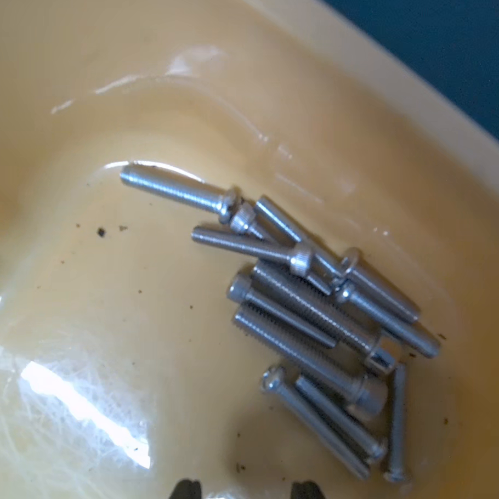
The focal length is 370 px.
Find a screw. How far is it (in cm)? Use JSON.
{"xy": [273, 380], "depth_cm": 11.3}
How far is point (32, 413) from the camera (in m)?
0.114
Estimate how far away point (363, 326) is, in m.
0.111
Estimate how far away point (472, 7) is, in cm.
11.5
